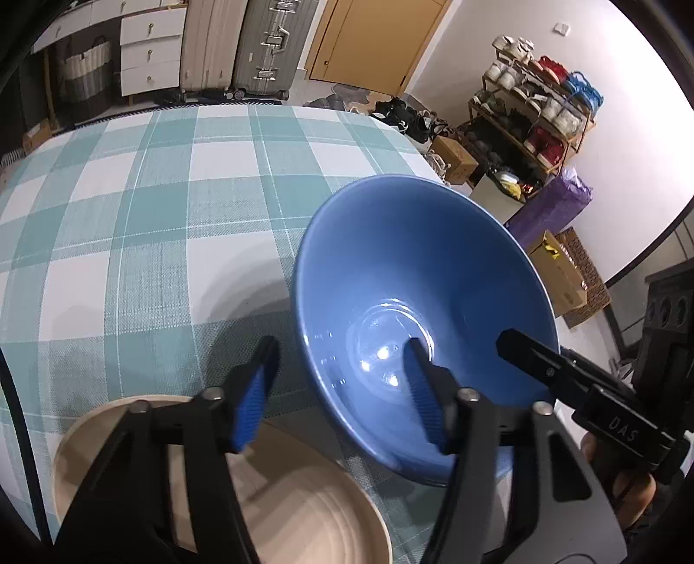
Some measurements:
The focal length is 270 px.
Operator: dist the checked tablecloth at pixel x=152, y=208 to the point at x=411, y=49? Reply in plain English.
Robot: roughly 232.4 centimetres
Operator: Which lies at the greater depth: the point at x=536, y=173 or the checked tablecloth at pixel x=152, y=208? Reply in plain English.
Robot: I think the point at x=536, y=173.
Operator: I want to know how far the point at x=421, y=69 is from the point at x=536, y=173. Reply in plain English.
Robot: approx 140.9 centimetres
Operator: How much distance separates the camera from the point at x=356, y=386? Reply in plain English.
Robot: The camera is 14.6 centimetres from the point at x=356, y=386.
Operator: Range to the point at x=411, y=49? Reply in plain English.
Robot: Depth: 154.1 centimetres.
